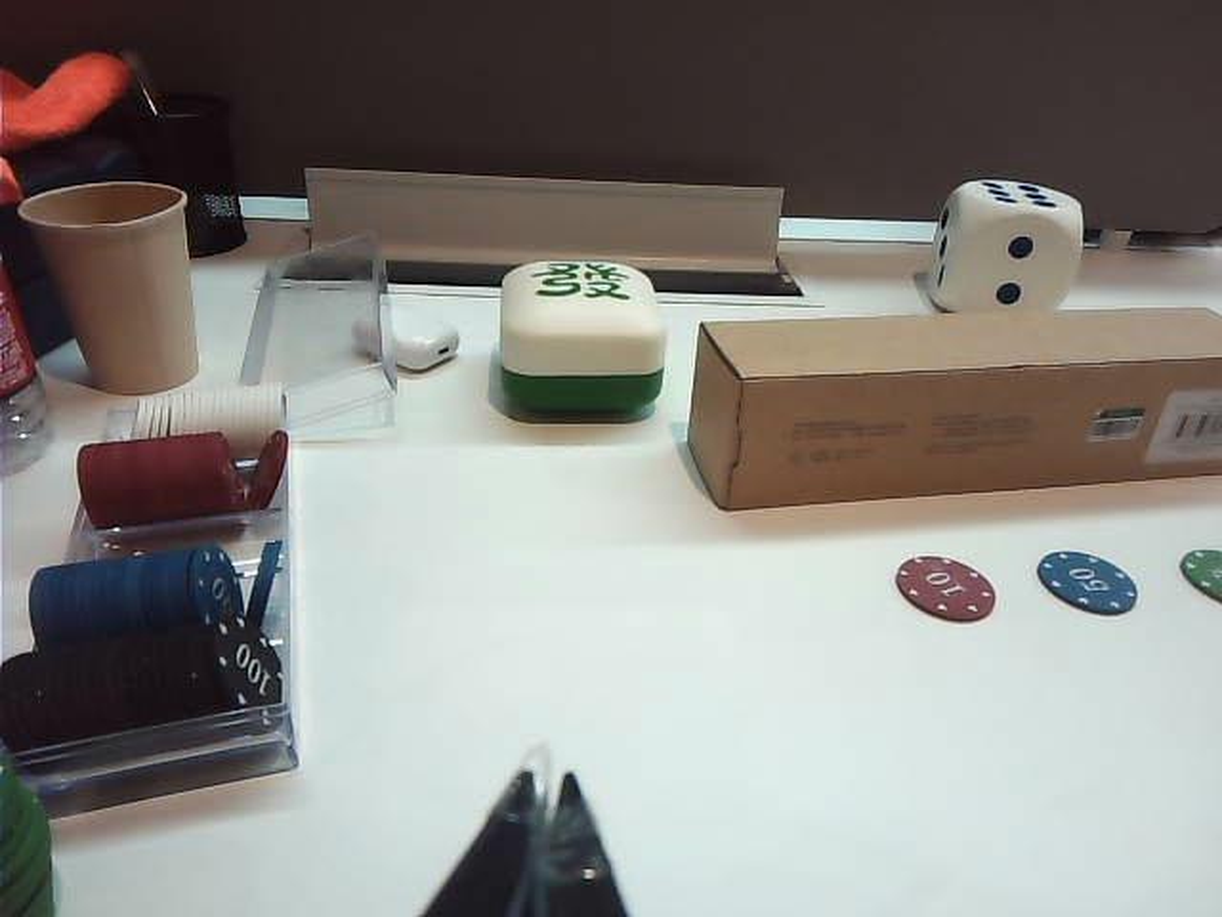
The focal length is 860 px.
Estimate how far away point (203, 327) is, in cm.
53.8
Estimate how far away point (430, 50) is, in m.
0.643
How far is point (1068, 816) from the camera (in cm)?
26.7
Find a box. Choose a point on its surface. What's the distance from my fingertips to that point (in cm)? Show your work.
Where the fingertips would meet: at (542, 808), depth ≈ 9.5 cm
Box: at (955, 405), depth ≈ 39.3 cm
Forward = object depth - fingertip depth = 39.3 - 9.5 = 29.8 cm
Right of the fingertips ≈ 15.8 cm
Down from the fingertips ≈ -6.3 cm
Straight-line distance = sqrt(forward^2 + right^2 + down^2) = sqrt(29.8^2 + 15.8^2 + (-6.3)^2) = 34.3 cm
